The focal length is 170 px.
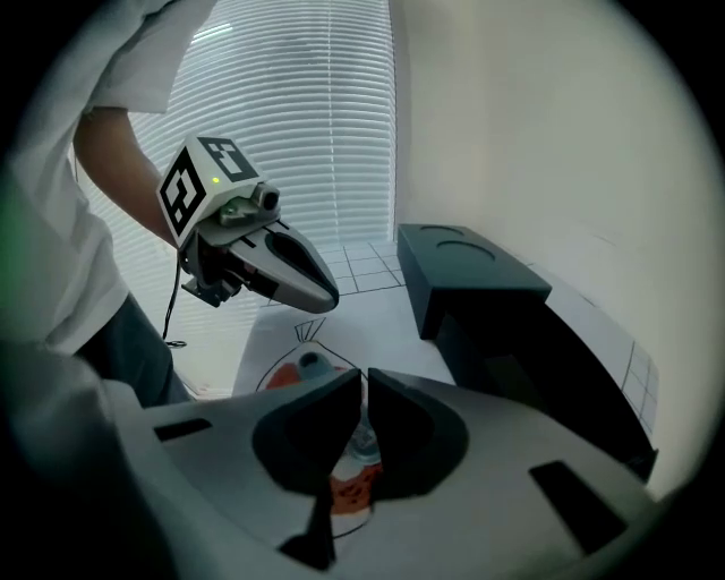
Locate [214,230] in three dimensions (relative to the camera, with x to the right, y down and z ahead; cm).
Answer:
(-11.4, -4.4, 10.4)

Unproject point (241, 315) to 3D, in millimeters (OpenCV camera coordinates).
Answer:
(-381, 88, 468)

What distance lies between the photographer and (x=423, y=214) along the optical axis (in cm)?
44.7

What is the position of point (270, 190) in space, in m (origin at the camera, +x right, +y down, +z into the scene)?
(-0.088, -0.092, 0.138)

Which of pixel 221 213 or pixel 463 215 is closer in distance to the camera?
pixel 221 213

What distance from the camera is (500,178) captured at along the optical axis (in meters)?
0.362

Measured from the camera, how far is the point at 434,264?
0.590 feet

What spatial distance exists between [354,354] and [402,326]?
6.7 centimetres

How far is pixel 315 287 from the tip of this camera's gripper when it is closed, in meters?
0.078

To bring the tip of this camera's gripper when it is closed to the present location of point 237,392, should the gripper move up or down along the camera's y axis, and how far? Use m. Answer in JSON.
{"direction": "down", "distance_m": 0.051}

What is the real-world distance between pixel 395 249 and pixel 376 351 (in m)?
0.280

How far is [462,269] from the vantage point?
6.66 inches

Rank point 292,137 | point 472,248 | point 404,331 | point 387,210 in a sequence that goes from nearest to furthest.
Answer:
point 404,331 → point 472,248 → point 292,137 → point 387,210

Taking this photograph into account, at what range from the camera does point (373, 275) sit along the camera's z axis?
0.299 meters

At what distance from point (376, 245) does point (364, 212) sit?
99 mm

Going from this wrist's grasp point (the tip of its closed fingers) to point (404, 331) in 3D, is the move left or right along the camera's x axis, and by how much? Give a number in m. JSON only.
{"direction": "right", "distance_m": 0.055}

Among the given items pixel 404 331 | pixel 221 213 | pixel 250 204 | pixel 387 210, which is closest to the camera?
pixel 221 213

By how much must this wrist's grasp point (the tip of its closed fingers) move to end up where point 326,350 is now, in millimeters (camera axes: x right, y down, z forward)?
(-32, 14, 67)

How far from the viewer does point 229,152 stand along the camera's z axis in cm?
10.7

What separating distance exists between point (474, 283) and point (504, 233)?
425 mm

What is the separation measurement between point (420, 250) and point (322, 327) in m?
0.158

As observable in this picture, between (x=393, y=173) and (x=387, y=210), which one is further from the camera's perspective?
(x=387, y=210)

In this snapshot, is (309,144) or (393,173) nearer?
(309,144)

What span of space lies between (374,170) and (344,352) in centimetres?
42.5

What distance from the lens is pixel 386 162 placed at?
380 millimetres

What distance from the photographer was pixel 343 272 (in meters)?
0.311

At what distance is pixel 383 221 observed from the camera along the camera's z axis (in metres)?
0.461
